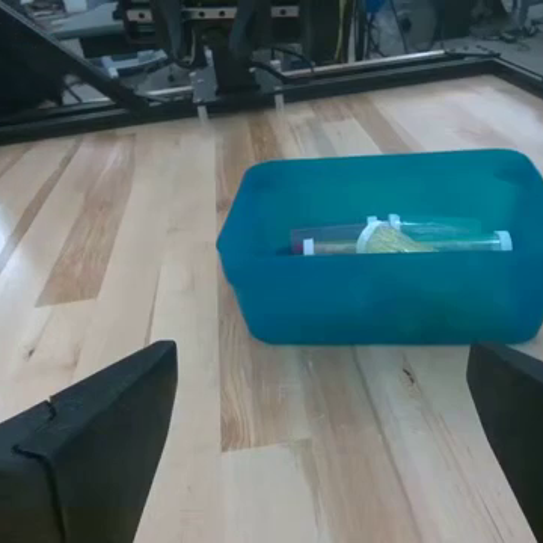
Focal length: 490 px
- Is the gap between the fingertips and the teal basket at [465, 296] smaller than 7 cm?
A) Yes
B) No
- B
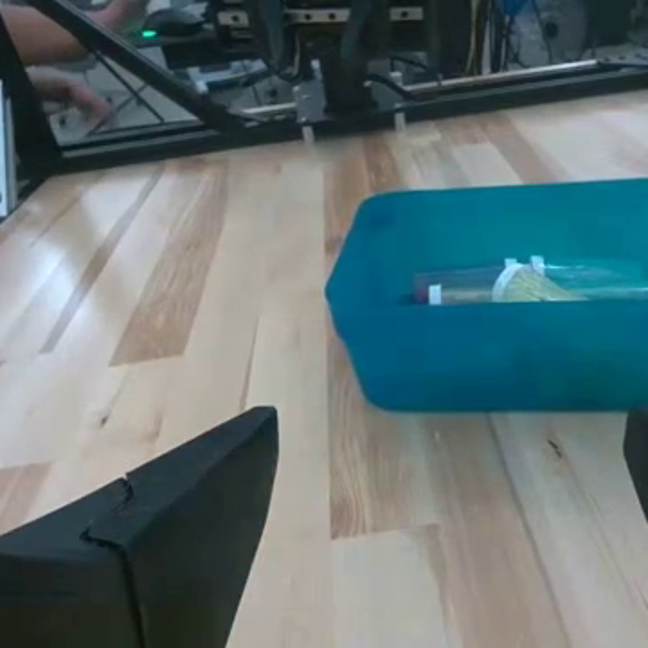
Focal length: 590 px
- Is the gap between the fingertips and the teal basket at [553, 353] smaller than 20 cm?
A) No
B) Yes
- B
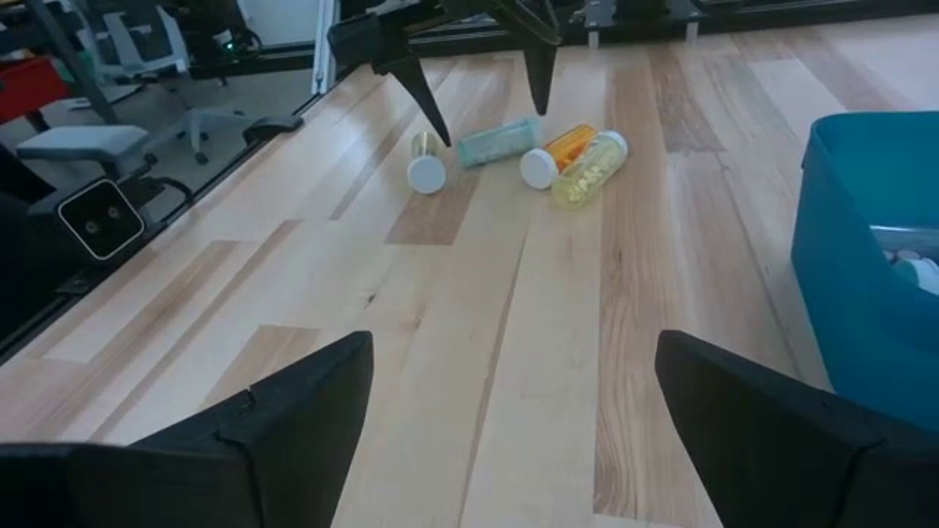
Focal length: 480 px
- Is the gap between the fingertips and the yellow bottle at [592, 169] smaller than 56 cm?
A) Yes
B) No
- A
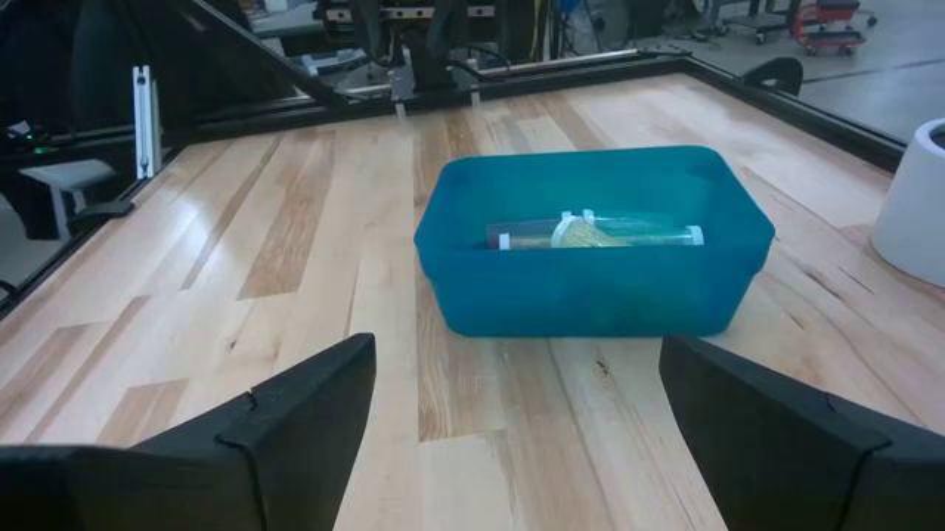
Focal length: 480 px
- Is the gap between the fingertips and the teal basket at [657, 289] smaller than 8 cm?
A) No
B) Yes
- A
